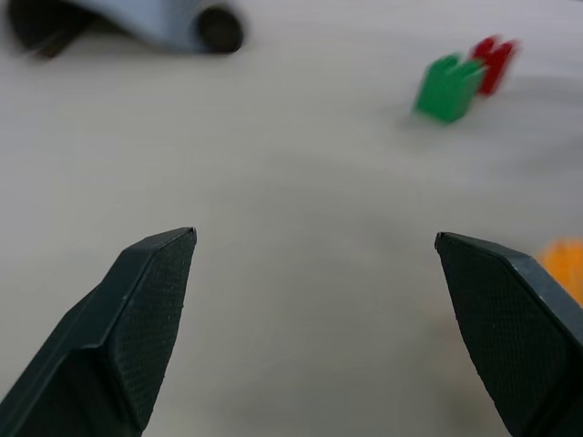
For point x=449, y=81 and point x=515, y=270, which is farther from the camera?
point x=449, y=81
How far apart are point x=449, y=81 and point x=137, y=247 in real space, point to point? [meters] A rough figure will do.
around 0.26 m
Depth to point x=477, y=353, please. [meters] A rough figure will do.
around 0.08 m
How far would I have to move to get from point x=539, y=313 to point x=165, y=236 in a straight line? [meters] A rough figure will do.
around 0.08 m
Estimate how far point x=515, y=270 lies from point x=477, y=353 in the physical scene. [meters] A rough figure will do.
around 0.02 m
